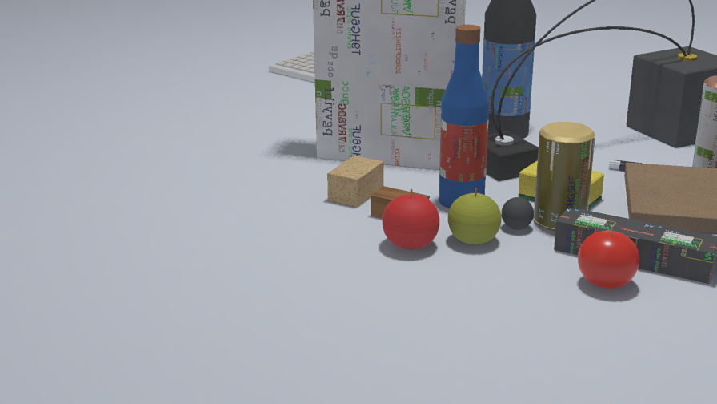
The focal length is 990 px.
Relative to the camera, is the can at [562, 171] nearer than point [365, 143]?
Yes

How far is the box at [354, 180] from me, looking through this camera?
1.27 m

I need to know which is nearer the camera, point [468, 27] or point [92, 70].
Point [468, 27]

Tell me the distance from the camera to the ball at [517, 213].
1.19 m

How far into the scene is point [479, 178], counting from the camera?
1.26 m

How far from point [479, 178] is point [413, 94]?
0.17 m

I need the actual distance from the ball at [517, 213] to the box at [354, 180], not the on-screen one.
0.21 m

